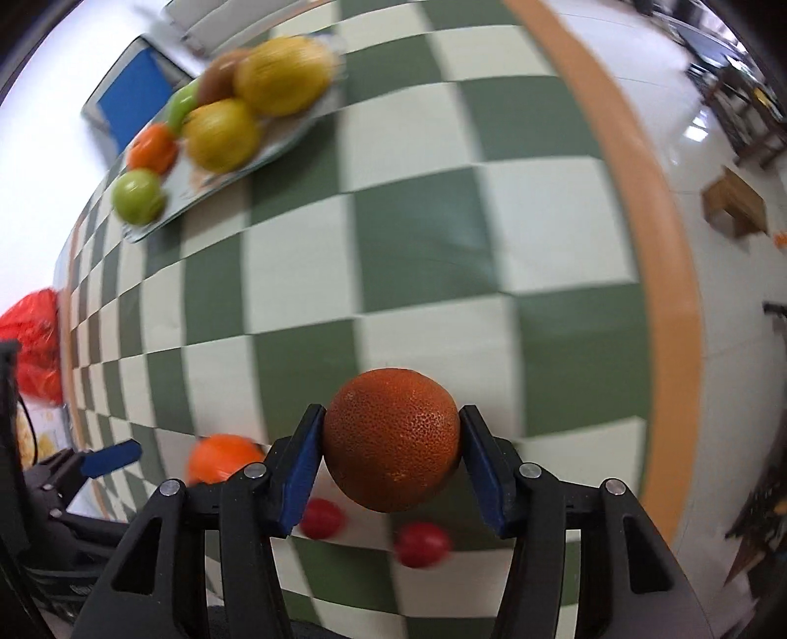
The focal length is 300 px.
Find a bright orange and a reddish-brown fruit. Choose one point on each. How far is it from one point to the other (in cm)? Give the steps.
Bright orange: pixel (217, 458), depth ~ 14.5 cm
Reddish-brown fruit: pixel (392, 422), depth ~ 9.3 cm
Offset across the image ~ 11.1 cm
Depth offset = 14.5 - 9.3 = 5.2 cm
Straight-line distance = sqrt(offset across the image**2 + depth offset**2) = sqrt(11.1**2 + 5.2**2) = 12.3 cm
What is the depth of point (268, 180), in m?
0.183
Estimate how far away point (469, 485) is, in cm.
14.5
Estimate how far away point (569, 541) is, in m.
0.125
